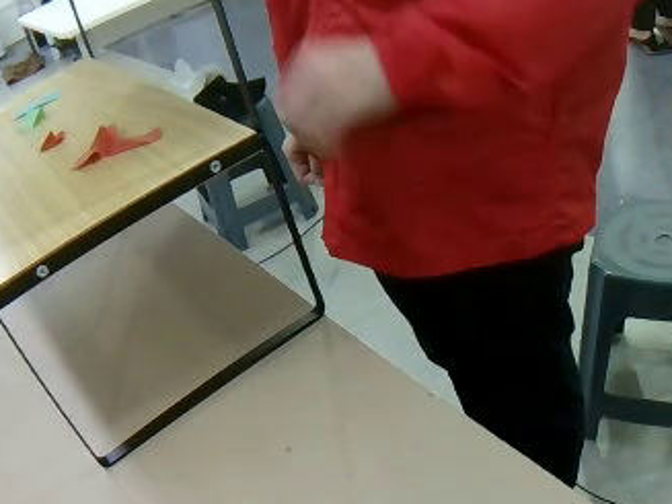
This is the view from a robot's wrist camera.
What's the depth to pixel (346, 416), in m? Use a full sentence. In this image, the depth of pixel (346, 416) is roughly 0.490 m.
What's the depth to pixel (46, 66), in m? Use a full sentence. In this image, the depth of pixel (46, 66) is roughly 4.723 m.
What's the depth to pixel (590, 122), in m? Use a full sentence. In this image, the depth of pixel (590, 122) is roughly 0.601 m.
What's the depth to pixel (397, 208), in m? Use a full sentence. In this image, the depth of pixel (397, 208) is roughly 0.672 m.
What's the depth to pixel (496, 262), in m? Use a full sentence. In this image, the depth of pixel (496, 262) is roughly 0.673 m.
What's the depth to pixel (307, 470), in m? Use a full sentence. In this image, the depth of pixel (307, 470) is roughly 0.461 m.
